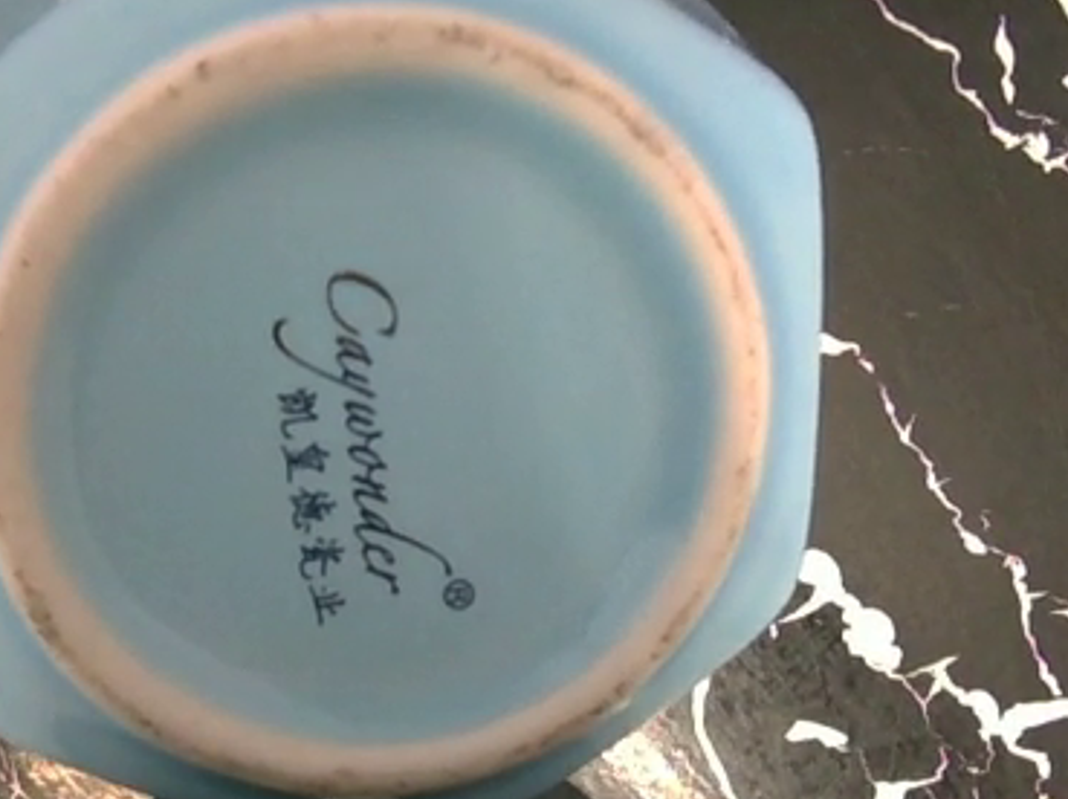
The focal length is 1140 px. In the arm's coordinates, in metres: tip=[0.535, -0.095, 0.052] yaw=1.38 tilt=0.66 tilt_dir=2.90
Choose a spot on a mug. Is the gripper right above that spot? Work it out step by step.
Mug: pixel (337, 233)
Going straight down, the gripper lands at: (371, 608)
Error right in the image ≈ -0.003 m
Error up in the image ≈ 0.054 m
Image right, in the arm's axes = (cos(yaw), sin(yaw)) = (cos(1.38), sin(1.38)) = (0.190, 0.982)
Image up, in the arm's axes = (-sin(yaw), cos(yaw)) = (-0.982, 0.190)
Move = error right × image right + error up × image up = -0.003 × (0.190, 0.982) + 0.054 × (-0.982, 0.190) = (-0.054, 0.007) m
New position = tip + move = (0.535, -0.095) + (-0.054, 0.007) = (0.481, -0.088) m
Distance to move = √((-0.054)² + 0.007²) = 0.054 m
Lined up (within 0.02 m)? 0.054 ≥ 0.02, so no
